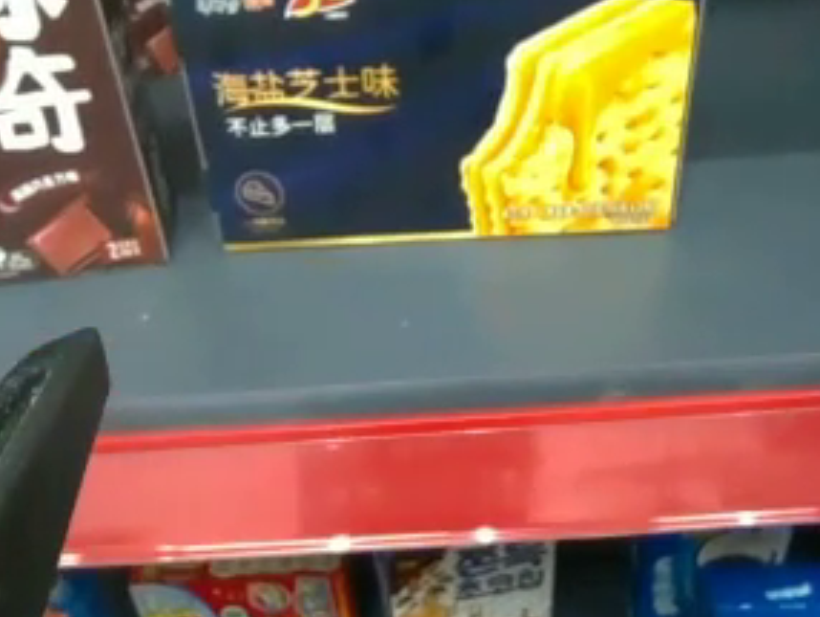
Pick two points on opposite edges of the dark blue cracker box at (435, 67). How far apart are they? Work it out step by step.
Physical span ≈ 15.8 cm
Edges: (183, 78), (696, 57)
Apparent span = sqrt((696 - 183)^2 + (78 - 57)^2) = 513 px
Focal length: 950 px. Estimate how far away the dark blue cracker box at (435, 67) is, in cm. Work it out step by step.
Distance = focal length * physical span / apparent span = 950 * 15.8 / 513 = 29.3 cm
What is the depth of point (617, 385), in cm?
27.7
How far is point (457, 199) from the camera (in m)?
0.321
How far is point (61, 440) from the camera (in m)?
0.104
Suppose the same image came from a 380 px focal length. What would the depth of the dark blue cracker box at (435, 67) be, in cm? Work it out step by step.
Distance = focal length * physical span / apparent span = 380 * 15.8 / 513 = 11.7 cm
